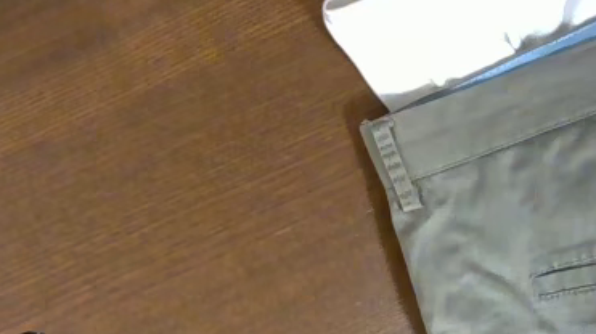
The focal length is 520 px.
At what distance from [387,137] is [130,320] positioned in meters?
0.176

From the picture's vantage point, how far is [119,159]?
300 mm

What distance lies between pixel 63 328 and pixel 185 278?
0.244 ft

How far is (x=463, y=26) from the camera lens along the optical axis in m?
0.273

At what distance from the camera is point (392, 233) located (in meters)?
0.298

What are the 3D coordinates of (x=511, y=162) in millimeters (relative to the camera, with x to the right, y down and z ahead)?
(114, -2, 277)

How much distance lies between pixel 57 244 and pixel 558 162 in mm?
279

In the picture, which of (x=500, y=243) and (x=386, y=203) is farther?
(x=386, y=203)

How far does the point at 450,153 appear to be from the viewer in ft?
0.920

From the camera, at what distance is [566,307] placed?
0.878ft

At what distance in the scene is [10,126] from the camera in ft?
0.989

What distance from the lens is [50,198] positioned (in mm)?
298

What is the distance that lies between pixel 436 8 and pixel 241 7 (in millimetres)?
112

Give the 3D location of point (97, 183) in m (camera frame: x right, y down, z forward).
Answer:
(-0.115, 0.010, 0.299)

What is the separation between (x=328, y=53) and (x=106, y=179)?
147 millimetres

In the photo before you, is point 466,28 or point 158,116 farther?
point 158,116

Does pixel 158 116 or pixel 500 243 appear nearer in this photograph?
pixel 500 243

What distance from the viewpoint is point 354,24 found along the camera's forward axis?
0.908 feet

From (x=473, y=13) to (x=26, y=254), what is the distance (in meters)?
0.279

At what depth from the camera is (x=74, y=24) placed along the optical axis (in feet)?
1.006

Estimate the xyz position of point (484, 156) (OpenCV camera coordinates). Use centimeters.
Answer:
(10.0, -0.6, 27.9)
